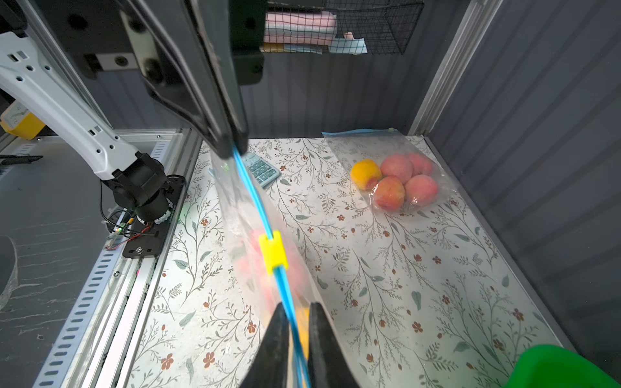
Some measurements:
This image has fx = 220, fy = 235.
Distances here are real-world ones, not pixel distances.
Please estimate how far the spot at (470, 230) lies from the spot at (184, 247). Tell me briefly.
Estimated: 63.7 centimeters.
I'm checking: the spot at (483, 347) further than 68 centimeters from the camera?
nope
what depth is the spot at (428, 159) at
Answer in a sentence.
I'd estimate 52.9 centimeters.
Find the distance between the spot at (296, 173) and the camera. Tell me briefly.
Maybe 59.6 centimeters.
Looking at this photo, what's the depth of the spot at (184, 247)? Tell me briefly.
Maybe 45.7 centimeters.
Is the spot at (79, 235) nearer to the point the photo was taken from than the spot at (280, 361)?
nope
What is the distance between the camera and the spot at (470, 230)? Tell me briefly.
Looks like 49.9 centimeters.
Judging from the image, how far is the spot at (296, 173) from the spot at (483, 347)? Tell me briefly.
Around 48.7 centimeters, point to point.
